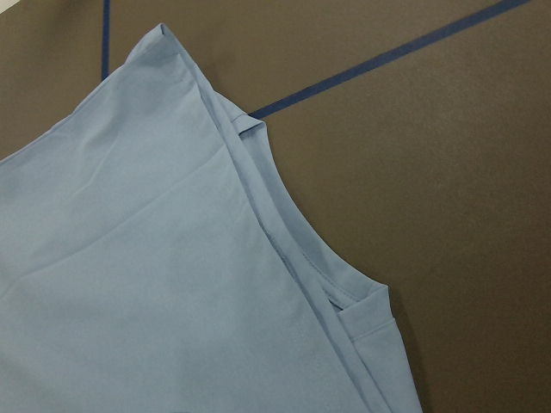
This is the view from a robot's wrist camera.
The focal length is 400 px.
nearer of pixel 96,220 and pixel 293,133 ... pixel 293,133
nearer of pixel 2,180 and pixel 193,185 ... pixel 193,185
nearer of pixel 137,14 and pixel 393,67 ... pixel 393,67
